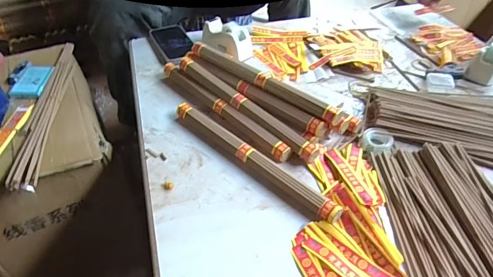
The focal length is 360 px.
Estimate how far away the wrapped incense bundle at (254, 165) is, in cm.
54.4
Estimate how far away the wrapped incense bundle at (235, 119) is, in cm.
62.5
